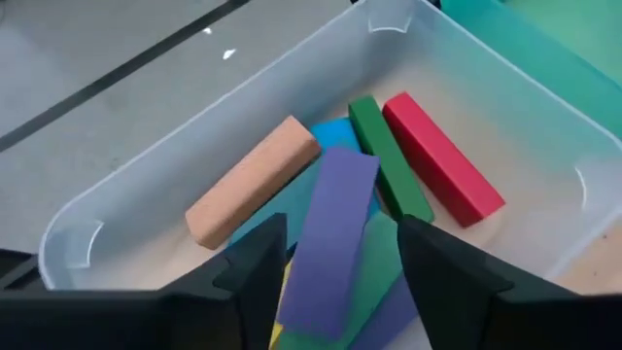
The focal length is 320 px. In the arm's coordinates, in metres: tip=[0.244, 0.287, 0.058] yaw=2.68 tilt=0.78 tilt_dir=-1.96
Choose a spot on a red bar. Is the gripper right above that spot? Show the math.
Red bar: pixel (465, 192)
Where the gripper would land: (342, 245)
Gap right in the image: about 0.059 m
Gap up in the image: about 0.026 m
Image right, in the arm's axes = (cos(yaw), sin(yaw)) = (cos(2.68), sin(2.68)) = (-0.895, 0.445)
Image up, in the arm's axes = (-sin(yaw), cos(yaw)) = (-0.445, -0.895)
Move = gap right * image right + gap up * image up = 0.059 * (-0.895, 0.445) + 0.026 * (-0.445, -0.895) = (-0.064, 0.003) m
Target = tip + move = (0.244, 0.287) + (-0.064, 0.003) = (0.180, 0.290) m
Distance to move = sqrt((-0.064)^2 + 0.003^2) = 0.064 m
Lined up (within 0.02 m)? 0.064 >= 0.02, so no
